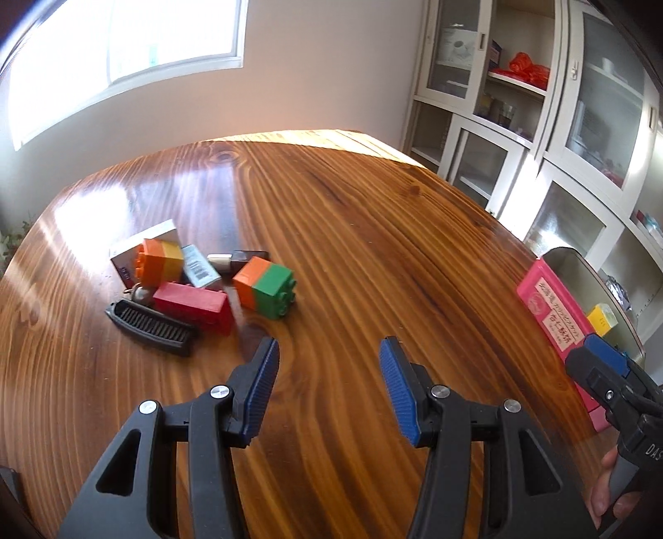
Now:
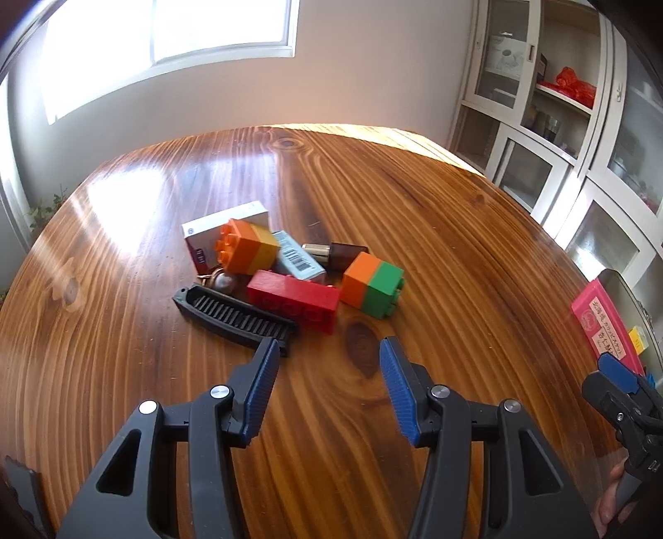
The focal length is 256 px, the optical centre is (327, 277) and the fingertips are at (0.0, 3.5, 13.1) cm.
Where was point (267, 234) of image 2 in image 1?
[175, 249]
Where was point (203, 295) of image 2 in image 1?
[126, 307]
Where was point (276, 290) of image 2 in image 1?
[176, 298]
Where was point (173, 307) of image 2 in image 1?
[108, 319]
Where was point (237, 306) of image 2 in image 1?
[150, 315]
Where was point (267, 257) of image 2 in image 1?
[174, 270]
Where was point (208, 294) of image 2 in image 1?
[130, 306]
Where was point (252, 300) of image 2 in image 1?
[161, 309]
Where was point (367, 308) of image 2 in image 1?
[261, 309]
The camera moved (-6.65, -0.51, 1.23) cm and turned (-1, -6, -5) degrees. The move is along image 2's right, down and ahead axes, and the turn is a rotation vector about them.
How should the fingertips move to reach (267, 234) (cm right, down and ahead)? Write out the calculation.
Same point in image 1: (175, 249)
Lens distortion: too large to triangulate
Estimated depth ≈ 20.5 cm
Right of the camera ≈ -5.0 cm
Down from the camera ≈ -3.5 cm
Offset = (right, down, depth) - fingertips = (-5.0, -3.5, 20.5) - (0.0, 3.5, 13.1) = (-5.0, -7.0, 7.4) cm
Would the fingertips close on that exact spot? no
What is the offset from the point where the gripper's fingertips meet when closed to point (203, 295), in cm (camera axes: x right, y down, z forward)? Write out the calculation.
Same point in image 1: (126, 307)
Lens distortion: too large to triangulate
Estimated depth ≈ 18.5 cm
Right of the camera ≈ -9.8 cm
Down from the camera ≈ 1.5 cm
Offset = (right, down, depth) - fingertips = (-9.8, 1.5, 18.5) - (0.0, 3.5, 13.1) = (-9.8, -2.0, 5.4) cm
Would the fingertips close on that exact spot? no
